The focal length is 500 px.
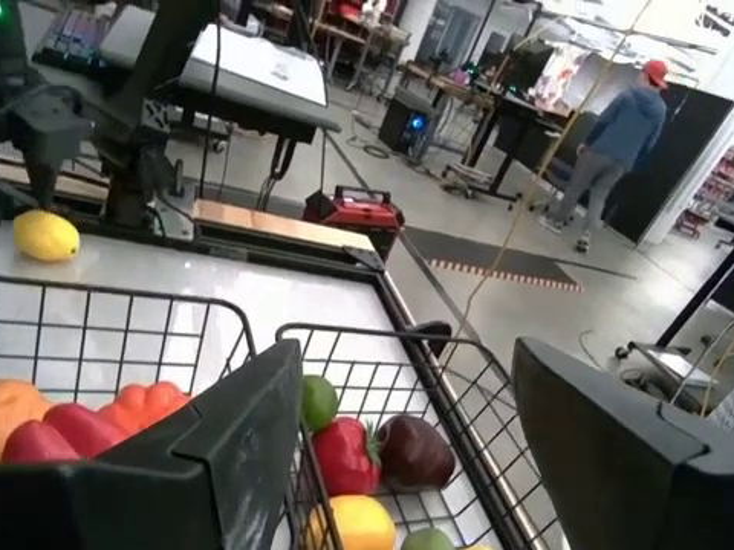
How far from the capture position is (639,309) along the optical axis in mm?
4218

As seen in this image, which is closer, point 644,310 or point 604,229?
point 644,310

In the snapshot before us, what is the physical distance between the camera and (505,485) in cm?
50.3

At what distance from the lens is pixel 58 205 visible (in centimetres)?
66.2

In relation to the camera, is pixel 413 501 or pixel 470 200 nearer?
pixel 413 501

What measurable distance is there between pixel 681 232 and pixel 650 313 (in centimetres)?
230.1

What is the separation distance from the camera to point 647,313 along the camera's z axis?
422.3 cm

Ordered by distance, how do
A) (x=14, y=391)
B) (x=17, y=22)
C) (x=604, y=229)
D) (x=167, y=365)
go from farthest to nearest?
(x=604, y=229)
(x=167, y=365)
(x=17, y=22)
(x=14, y=391)

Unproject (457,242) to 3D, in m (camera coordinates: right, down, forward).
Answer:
(0.736, -0.266, 4.041)

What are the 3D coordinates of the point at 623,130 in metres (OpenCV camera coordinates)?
(2.298, -1.298, 4.455)

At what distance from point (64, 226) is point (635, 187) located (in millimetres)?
6087

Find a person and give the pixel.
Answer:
[613,138]

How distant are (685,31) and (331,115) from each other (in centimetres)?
586.5

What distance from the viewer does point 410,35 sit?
584.5 cm

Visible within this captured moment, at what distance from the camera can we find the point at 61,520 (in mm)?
36

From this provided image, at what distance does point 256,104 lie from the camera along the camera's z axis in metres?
1.044

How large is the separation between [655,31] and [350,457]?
21.721 feet

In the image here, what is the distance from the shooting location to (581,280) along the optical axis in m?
4.347
